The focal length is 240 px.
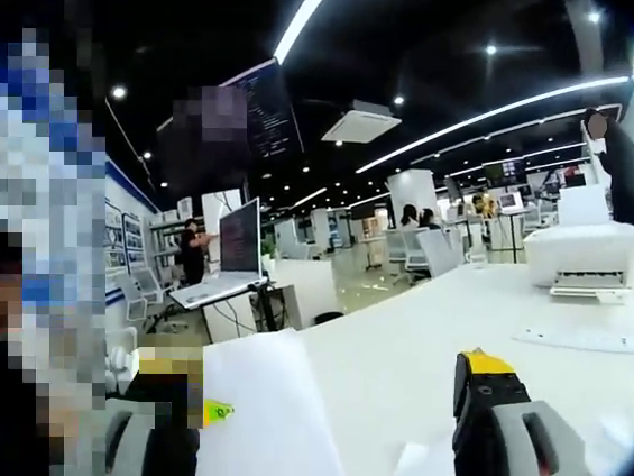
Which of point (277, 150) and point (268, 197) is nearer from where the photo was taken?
point (277, 150)

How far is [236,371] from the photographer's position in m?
0.216

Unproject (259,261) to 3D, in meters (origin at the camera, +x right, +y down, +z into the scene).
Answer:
(-0.167, 0.066, 0.672)

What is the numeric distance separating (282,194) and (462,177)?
15.208ft

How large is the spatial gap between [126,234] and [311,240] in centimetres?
380.7

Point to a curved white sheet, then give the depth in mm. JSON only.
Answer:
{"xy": [269, 426], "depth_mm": 175}

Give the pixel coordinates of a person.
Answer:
[617, 162]

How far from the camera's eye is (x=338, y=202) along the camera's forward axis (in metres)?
5.303

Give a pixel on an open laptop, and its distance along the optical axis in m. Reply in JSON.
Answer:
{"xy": [230, 252], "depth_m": 0.837}

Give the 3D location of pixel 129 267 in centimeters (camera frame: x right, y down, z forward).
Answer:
(-269.3, 38.4, 257.9)

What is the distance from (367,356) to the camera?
40.2 cm

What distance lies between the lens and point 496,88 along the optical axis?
2.231 metres

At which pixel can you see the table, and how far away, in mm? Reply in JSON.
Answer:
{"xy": [415, 347], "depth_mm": 387}

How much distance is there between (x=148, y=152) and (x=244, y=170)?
3.477 metres

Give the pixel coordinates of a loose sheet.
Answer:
[578,338]

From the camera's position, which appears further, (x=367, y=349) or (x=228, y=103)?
(x=228, y=103)

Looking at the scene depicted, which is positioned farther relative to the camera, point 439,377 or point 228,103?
point 228,103

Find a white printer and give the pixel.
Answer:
(586,257)

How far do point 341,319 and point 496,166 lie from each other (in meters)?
2.960

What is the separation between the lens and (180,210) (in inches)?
165.70

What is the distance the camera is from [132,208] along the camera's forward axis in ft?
9.986

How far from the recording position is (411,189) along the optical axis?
539.7 cm

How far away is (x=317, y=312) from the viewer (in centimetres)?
211.4
